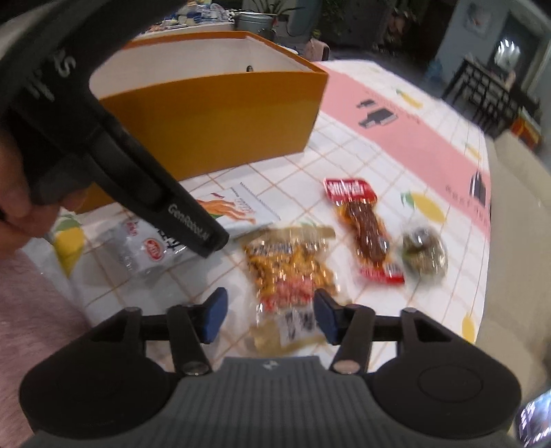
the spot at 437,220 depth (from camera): 309 millimetres.
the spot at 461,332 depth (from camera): 211 millimetres.
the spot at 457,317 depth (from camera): 221 millimetres.
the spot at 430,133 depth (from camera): 495 millimetres.
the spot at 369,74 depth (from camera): 678 millimetres.
